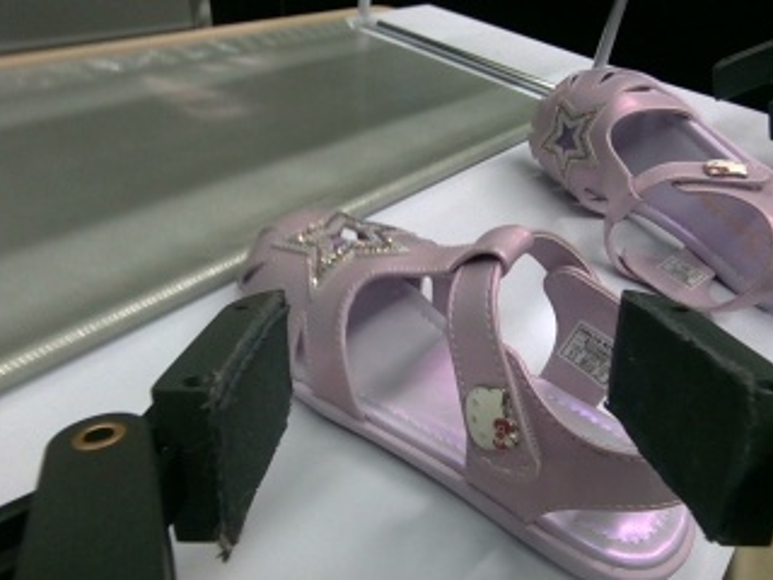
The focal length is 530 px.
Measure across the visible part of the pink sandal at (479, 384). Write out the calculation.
Physical size ≈ 8.1 cm
Endpoints: (425, 471), (567, 246)
Apparent size = √((567 - 425)² + (471 - 246)²) = 266 px
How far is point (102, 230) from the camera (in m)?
0.24
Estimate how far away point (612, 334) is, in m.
0.17
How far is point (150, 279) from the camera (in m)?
0.22
